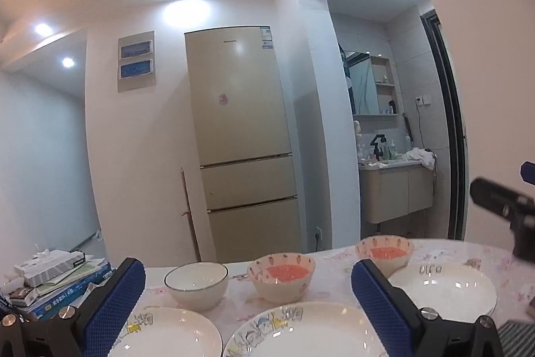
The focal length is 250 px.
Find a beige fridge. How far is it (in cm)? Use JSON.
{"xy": [244, 150], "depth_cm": 132.8}
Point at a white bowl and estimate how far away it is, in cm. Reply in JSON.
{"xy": [189, 292], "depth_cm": 36.1}
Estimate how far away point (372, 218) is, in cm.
163.0
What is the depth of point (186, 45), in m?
1.216
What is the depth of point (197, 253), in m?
1.596
